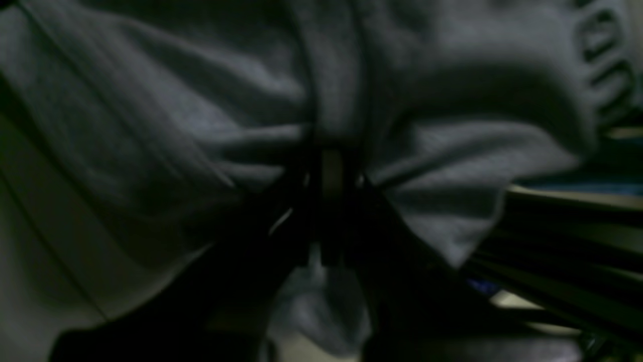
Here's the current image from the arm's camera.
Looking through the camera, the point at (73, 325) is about 10 centimeters away.
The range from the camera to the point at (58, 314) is 10 centimeters.
